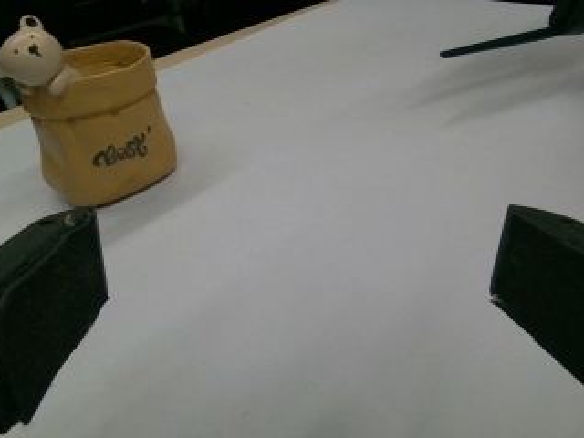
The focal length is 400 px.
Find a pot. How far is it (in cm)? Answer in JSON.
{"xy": [99, 137], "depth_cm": 22.2}
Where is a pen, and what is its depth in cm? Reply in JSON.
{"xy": [506, 41], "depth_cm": 29.9}
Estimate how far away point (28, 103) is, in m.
0.210
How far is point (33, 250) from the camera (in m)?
0.070
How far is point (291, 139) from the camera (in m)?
0.293
